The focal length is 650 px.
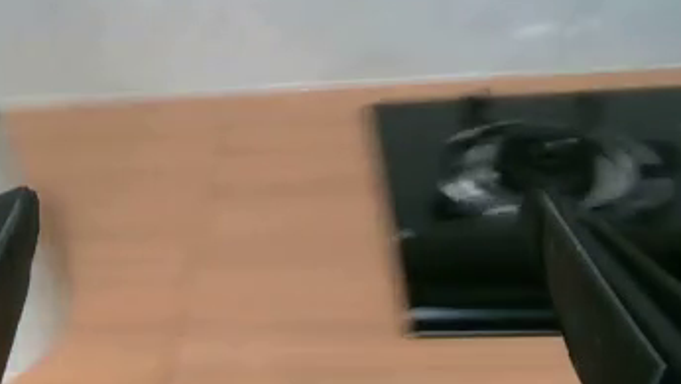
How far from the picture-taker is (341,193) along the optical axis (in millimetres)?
692

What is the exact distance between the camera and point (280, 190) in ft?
2.300

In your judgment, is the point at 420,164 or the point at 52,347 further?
the point at 420,164

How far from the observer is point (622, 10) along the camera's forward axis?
3.124 ft

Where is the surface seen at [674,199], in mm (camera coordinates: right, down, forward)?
(320, 9, 682)

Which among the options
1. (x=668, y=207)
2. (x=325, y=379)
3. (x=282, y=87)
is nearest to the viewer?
(x=325, y=379)

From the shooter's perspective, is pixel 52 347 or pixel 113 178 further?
pixel 113 178

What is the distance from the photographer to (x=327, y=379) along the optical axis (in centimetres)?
48.8

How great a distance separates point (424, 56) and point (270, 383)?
0.609 meters

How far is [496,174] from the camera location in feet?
2.335

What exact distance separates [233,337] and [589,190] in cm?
39.3

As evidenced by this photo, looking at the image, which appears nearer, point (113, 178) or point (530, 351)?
point (530, 351)

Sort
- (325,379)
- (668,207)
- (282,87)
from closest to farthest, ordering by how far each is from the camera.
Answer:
(325,379)
(668,207)
(282,87)

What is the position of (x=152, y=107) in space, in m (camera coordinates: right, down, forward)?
(-0.267, -0.120, 0.880)

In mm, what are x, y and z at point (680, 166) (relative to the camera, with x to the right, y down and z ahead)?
(348, -25, 731)

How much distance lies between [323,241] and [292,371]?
162 mm

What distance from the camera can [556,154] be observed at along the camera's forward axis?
0.717 meters

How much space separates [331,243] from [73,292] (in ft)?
0.817

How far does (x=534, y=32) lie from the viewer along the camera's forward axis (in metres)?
0.957

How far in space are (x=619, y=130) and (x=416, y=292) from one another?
14.23 inches

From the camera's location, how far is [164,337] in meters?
0.517

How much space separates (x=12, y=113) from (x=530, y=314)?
0.741m

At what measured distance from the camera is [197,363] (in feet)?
1.627
